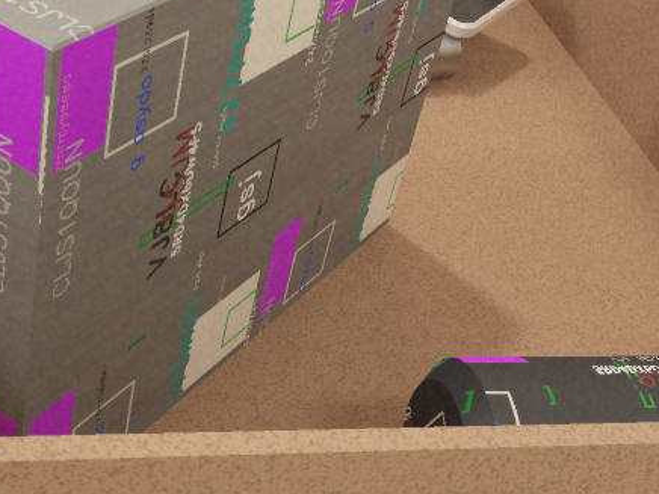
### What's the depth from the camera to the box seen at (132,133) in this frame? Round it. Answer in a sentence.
The camera is 11 inches from the box seen at (132,133).

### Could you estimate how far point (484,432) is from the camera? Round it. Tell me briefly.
Roughly 9 inches from the viewpoint.

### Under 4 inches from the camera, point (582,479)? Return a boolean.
false

